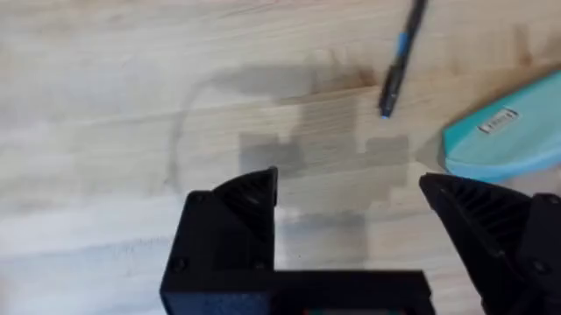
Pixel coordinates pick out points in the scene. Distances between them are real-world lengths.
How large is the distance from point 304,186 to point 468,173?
0.562ft

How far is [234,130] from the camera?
0.364 meters

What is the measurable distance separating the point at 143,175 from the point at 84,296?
17.3cm

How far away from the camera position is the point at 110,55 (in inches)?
13.99

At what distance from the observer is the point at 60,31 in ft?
1.158

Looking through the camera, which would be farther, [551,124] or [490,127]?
[490,127]

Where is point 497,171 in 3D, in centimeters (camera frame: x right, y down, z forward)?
(20.5, 1.0, 29.8)

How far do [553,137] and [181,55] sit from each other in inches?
14.34

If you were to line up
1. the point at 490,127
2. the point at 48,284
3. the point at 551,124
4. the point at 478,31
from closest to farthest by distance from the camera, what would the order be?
the point at 551,124 → the point at 490,127 → the point at 478,31 → the point at 48,284

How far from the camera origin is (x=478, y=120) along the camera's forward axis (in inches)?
13.05

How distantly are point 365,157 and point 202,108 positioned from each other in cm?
19.4

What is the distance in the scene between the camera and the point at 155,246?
15.13 inches

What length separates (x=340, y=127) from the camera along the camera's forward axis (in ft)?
1.187

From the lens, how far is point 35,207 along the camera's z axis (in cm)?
38.0

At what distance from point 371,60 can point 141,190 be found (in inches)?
11.86

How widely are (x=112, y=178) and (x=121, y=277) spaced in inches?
4.89

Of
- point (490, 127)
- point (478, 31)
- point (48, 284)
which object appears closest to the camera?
point (490, 127)

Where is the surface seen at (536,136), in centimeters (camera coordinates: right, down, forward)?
(22.7, -2.2, 28.1)

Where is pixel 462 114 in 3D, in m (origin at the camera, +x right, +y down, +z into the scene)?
(0.206, -0.052, 0.358)

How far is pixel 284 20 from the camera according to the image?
0.347 meters

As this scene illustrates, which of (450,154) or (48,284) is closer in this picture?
(450,154)

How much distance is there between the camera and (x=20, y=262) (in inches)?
15.35
